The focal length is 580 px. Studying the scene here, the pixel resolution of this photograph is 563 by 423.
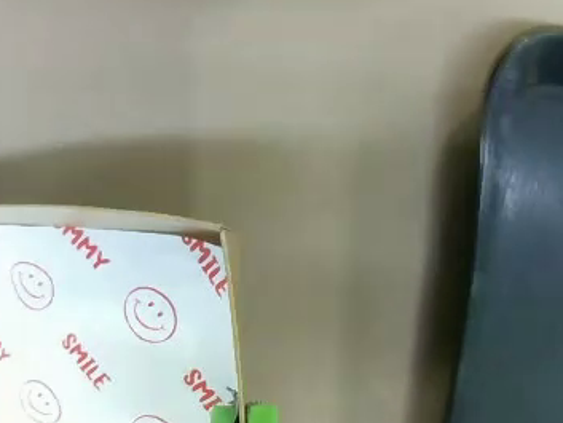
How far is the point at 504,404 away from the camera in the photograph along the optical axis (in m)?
0.232

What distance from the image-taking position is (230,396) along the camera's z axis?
157 mm

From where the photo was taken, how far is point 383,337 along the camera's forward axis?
0.227m

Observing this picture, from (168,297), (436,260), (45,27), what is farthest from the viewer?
(436,260)

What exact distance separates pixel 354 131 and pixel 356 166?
13mm

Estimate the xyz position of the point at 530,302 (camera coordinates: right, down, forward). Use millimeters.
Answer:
(103, 35, 222)

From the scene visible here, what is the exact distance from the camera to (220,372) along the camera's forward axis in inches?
6.20

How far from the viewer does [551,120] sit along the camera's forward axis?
20.7 centimetres

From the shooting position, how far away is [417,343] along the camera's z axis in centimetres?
22.8

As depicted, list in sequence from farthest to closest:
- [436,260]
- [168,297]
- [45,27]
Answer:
[436,260] → [45,27] → [168,297]

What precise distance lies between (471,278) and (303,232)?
64 mm

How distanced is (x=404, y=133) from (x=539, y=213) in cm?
6.4

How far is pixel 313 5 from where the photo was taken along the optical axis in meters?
0.198

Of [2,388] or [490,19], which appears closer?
[2,388]

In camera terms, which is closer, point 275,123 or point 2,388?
point 2,388

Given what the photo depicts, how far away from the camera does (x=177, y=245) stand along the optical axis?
153 mm

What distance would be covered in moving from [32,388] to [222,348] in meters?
0.069

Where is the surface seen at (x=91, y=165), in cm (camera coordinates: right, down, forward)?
(-7.0, -1.8, 20.6)

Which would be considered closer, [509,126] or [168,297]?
[168,297]

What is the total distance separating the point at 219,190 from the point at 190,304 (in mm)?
65

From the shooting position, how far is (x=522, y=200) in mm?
213

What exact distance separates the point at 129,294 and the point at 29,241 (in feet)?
0.115

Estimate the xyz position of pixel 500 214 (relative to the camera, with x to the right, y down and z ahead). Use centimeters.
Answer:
(8.5, 0.0, 21.4)
